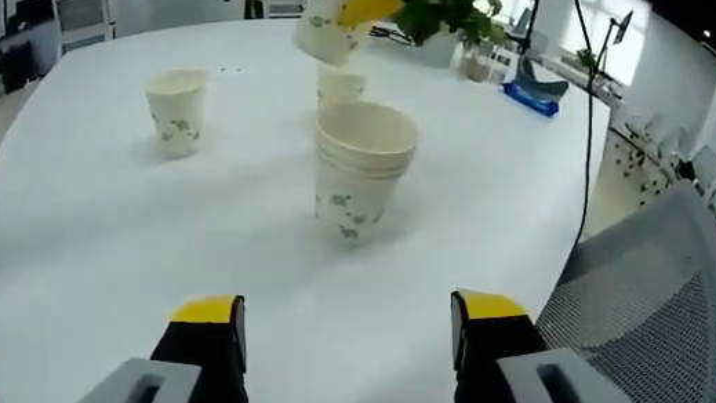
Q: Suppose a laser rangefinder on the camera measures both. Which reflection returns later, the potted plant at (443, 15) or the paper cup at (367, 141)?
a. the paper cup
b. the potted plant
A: b. the potted plant
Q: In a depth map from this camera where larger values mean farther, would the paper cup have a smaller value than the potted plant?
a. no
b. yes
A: b. yes
